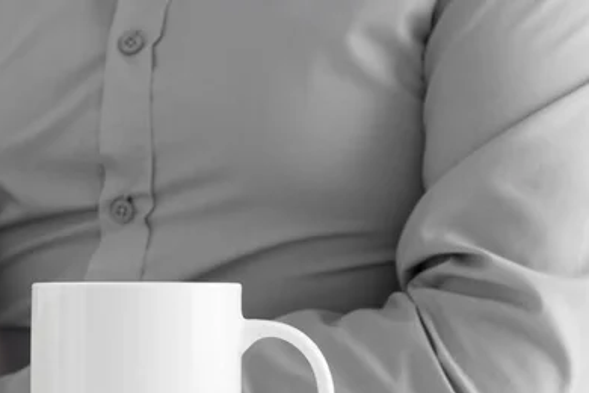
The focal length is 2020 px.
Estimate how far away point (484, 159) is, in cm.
105.6
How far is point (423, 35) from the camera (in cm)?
113.7
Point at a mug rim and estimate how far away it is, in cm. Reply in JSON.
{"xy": [138, 284], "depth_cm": 74.4}
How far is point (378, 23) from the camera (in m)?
1.122
